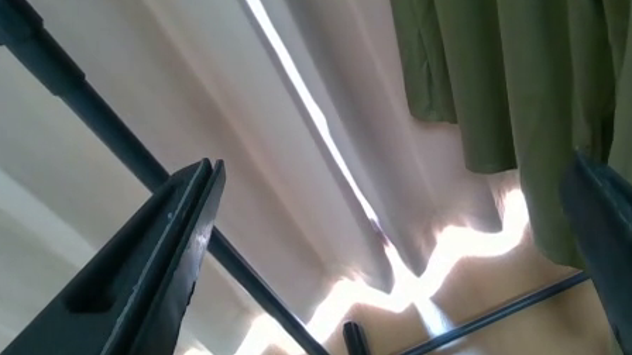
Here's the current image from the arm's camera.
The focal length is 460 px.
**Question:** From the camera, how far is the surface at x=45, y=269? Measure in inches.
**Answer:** 31.5 inches

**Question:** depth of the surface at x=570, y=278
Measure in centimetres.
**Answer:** 79.8 centimetres

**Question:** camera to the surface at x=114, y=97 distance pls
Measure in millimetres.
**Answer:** 597 millimetres

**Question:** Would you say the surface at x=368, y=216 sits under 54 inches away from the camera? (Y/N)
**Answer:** Y

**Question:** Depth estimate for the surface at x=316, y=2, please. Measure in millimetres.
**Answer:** 569 millimetres

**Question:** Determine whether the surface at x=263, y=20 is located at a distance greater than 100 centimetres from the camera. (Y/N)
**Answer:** N

